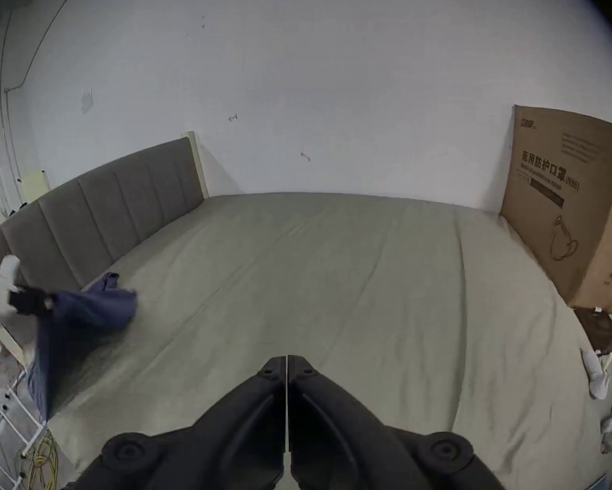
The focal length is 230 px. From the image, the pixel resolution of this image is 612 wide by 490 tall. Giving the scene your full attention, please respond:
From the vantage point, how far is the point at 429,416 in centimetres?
21.9

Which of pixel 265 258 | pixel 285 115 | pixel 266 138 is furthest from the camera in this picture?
pixel 266 138

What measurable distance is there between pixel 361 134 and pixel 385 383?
87.4cm

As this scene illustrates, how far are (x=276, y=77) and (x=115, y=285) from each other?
0.991 meters

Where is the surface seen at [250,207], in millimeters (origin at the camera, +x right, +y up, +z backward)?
(-232, 161, -925)

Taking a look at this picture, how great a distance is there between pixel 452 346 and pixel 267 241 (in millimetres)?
531

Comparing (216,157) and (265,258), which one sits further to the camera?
(216,157)

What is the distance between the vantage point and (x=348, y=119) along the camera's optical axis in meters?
0.834

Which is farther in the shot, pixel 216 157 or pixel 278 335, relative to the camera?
pixel 216 157

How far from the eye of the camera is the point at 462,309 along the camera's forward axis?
37.6 cm

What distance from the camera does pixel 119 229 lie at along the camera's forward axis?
66.3 centimetres

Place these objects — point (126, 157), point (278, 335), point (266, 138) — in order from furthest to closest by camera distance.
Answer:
1. point (266, 138)
2. point (126, 157)
3. point (278, 335)

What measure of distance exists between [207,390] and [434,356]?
0.364 meters

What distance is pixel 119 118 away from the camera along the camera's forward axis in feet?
3.407

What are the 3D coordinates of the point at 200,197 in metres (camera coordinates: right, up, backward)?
(-0.559, 0.264, -1.117)

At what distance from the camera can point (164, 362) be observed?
1.003 ft

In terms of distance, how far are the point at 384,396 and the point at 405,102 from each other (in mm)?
945

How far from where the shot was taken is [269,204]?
3.053ft

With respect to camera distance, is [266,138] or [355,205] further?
[266,138]

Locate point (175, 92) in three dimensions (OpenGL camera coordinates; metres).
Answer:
(-0.666, 0.843, -0.906)

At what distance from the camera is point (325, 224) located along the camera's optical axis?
71.8 cm

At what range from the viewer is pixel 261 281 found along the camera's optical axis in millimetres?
496

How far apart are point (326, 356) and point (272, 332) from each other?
0.105 metres
